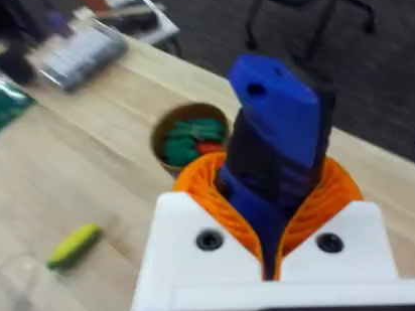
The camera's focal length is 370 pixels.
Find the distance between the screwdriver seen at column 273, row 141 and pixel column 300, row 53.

2.14 meters

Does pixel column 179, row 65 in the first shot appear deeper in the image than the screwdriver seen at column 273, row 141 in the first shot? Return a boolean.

True

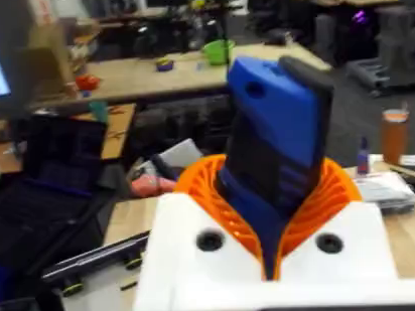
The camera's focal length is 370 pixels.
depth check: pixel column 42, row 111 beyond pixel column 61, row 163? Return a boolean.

True

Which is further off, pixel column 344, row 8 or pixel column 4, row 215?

Pixel column 344, row 8

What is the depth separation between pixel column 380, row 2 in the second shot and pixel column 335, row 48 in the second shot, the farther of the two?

1.08 meters

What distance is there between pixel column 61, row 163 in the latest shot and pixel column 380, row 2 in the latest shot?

3.99 meters

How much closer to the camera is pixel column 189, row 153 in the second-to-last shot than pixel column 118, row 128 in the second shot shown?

1.16 meters

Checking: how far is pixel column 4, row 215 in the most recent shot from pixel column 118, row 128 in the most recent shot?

0.83 meters

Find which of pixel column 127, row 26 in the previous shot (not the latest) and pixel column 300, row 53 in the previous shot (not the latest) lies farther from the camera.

Pixel column 300, row 53 in the previous shot (not the latest)

